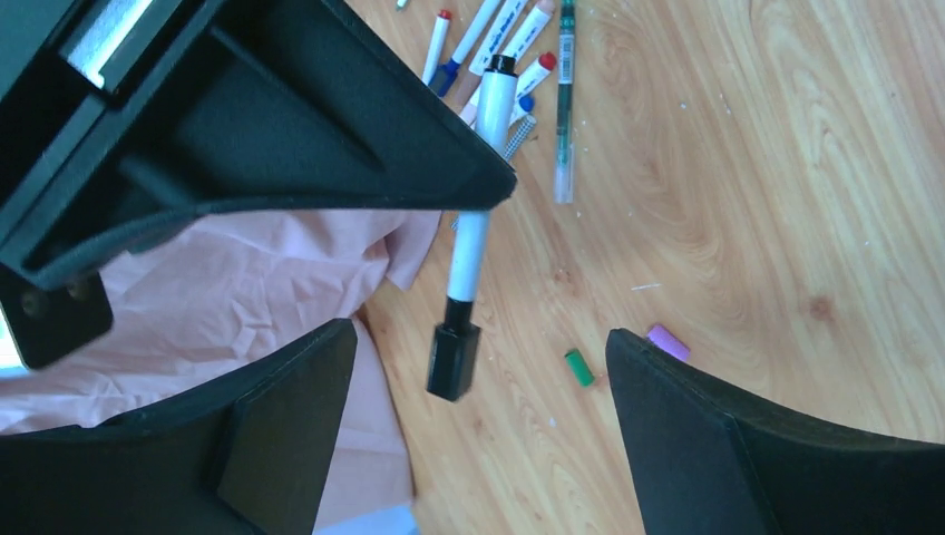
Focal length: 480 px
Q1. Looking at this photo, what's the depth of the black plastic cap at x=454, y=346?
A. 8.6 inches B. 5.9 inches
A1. B

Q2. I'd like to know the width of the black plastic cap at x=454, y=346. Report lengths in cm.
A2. 1.4 centimeters.

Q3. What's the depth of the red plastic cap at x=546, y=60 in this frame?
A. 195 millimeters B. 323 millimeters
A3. B

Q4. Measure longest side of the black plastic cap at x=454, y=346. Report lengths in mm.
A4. 22 millimeters.

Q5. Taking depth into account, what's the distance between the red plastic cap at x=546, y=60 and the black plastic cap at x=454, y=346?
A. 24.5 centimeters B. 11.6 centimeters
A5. A

